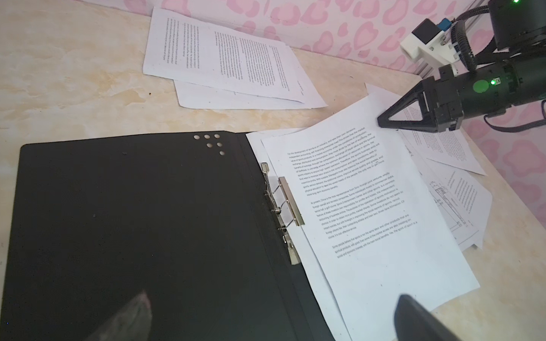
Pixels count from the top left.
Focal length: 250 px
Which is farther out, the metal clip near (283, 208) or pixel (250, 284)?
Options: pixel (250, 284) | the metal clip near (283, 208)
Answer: the metal clip near (283, 208)
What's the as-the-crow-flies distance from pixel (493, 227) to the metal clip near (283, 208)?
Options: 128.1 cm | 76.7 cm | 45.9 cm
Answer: 45.9 cm
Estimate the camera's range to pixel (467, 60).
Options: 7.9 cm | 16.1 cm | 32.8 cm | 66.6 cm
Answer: 32.8 cm
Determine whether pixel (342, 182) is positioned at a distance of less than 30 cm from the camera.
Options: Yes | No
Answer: No
